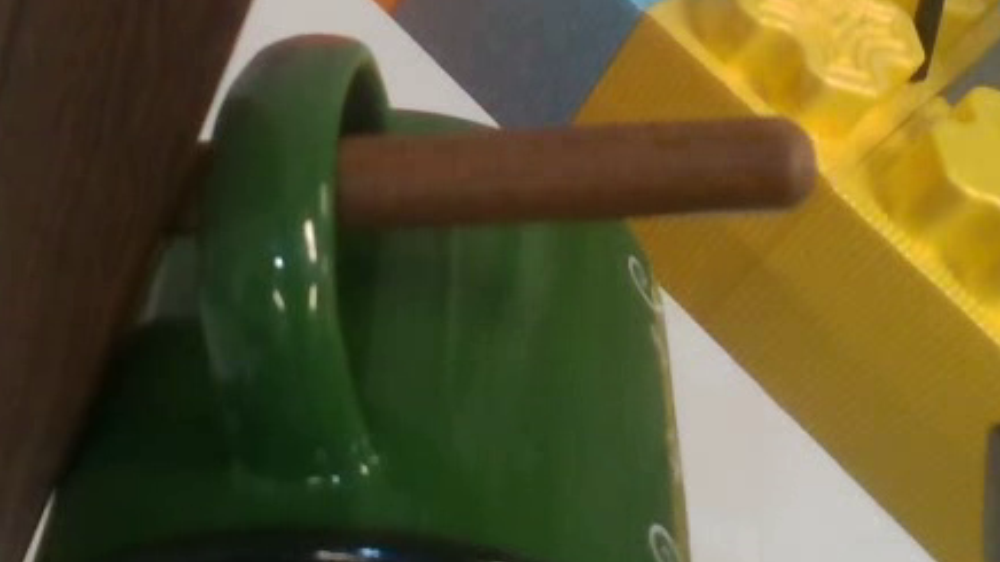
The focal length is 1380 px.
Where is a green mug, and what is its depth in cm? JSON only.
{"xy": [480, 411], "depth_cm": 14.2}
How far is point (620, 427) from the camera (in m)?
0.156
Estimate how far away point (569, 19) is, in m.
0.941
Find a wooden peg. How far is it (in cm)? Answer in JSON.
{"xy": [583, 170], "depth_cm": 12.9}
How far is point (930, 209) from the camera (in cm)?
84.2
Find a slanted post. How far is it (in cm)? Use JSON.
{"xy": [79, 157], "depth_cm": 12.0}
